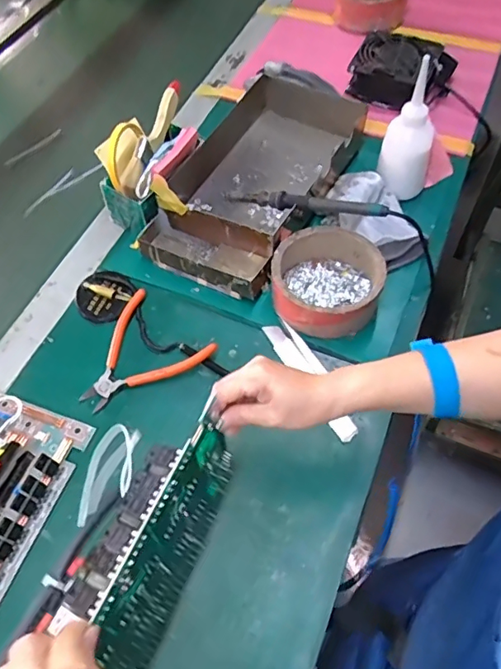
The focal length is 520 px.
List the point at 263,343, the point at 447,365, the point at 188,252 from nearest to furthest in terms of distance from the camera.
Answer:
the point at 447,365 < the point at 263,343 < the point at 188,252

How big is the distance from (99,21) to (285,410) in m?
1.145

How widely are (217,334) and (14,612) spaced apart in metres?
0.329

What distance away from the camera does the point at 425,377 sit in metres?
0.396

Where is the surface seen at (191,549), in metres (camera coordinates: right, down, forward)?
(-0.050, 0.179, 0.428)

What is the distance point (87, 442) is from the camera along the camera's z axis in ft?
1.712

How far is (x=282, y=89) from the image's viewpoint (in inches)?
28.85

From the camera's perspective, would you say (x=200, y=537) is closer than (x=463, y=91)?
Yes

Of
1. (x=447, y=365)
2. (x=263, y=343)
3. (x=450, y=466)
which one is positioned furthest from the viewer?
(x=450, y=466)

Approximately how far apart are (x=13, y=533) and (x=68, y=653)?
241 millimetres

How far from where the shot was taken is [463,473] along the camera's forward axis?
1.159 metres

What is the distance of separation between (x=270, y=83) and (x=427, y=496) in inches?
36.46

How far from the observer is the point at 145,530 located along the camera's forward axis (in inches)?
13.35

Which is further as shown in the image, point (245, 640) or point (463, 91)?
point (463, 91)

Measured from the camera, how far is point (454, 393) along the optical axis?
1.307ft

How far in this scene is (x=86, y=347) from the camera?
583 mm

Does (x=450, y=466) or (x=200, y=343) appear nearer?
(x=200, y=343)

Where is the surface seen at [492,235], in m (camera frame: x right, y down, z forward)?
(0.594, -0.242, 1.282)

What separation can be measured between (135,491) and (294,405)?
0.133 m

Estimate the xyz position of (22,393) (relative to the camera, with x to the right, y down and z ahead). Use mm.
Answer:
(-247, 64, 556)

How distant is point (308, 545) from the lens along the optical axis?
470mm

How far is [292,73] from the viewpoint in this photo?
0.717 m

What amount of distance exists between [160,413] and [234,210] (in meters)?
0.281
